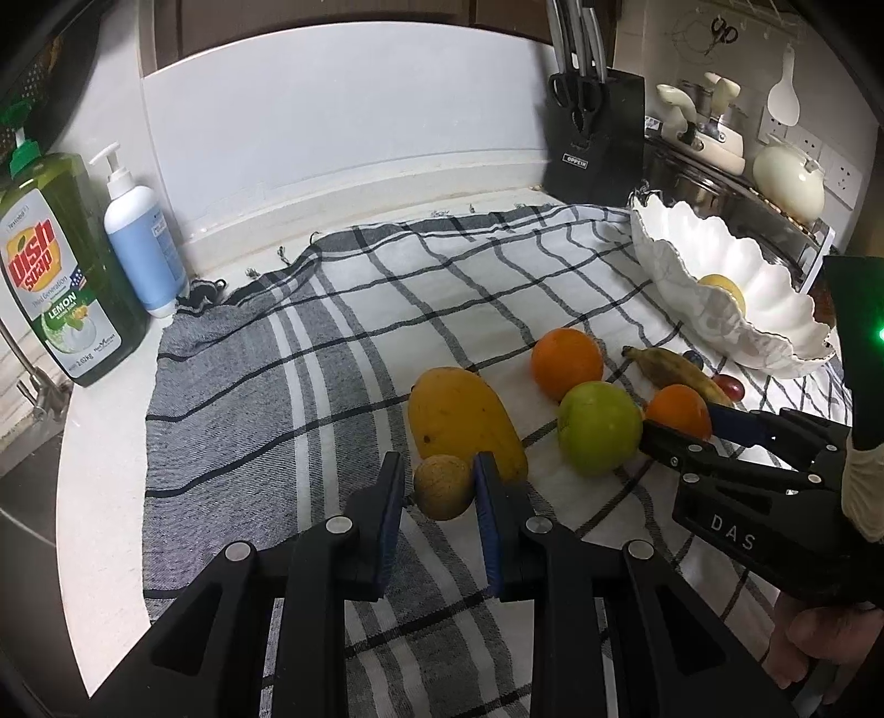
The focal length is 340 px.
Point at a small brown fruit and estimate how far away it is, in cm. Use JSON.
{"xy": [442, 486], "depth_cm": 10.5}
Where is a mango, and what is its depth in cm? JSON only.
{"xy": [464, 420], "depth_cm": 15.6}
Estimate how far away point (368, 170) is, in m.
0.344
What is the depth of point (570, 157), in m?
0.384
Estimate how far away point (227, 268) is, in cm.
30.6
